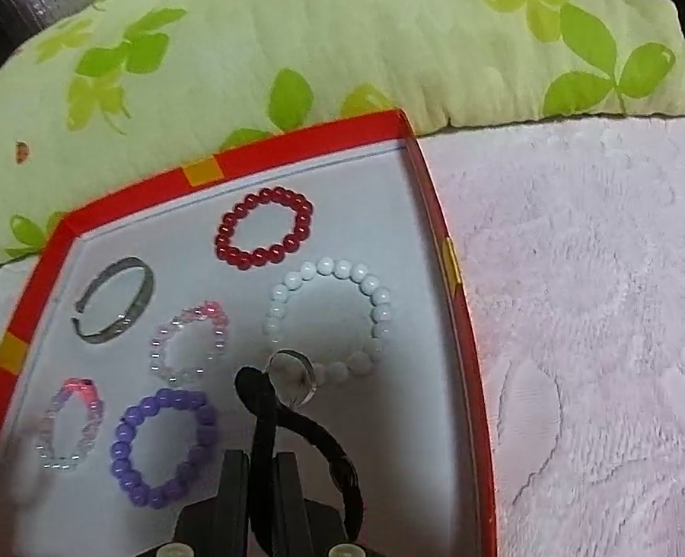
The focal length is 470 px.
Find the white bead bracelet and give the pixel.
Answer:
(329,313)

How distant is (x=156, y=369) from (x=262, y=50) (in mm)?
206

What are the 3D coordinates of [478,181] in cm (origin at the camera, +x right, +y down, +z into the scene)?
(8.1, -5.8, 26.7)

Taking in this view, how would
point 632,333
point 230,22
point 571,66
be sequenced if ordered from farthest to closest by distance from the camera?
1. point 230,22
2. point 571,66
3. point 632,333

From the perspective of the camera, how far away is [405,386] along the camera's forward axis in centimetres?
19.0

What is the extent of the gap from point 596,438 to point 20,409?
1.024 feet

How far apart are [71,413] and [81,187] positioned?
177 mm

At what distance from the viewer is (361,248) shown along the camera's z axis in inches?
9.59

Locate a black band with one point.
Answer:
(322, 436)

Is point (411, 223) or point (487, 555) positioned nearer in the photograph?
point (487, 555)

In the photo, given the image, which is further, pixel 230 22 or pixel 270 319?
pixel 230 22

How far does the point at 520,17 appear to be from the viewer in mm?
250

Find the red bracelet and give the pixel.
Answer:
(265, 229)

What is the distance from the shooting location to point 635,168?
0.251 meters

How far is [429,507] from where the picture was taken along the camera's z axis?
15.6 centimetres

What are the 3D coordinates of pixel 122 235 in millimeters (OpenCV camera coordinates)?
(-157, -34, 313)

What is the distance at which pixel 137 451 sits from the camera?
0.643ft

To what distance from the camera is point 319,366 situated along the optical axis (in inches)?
8.05

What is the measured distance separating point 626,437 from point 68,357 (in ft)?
0.986

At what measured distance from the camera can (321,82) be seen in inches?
10.90
